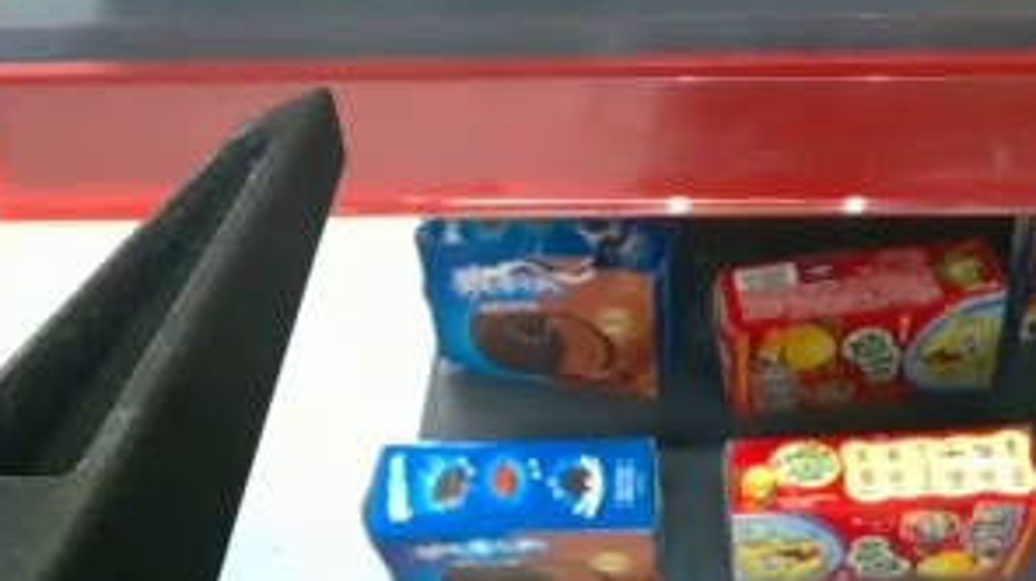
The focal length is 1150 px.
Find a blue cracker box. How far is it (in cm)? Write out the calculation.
Position in the image: (509, 523)
Opposite edges: (369, 529), (656, 519)
Apparent size = √((656 - 369)² + (529 - 519)²) = 287 px
Actual size ≈ 12.8 cm
Depth = focal length × actual size / apparent size = 1150 × 12.8 / 287 = 51.3 cm
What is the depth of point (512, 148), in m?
0.268
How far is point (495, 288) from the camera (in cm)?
59.6
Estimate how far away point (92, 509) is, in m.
0.077
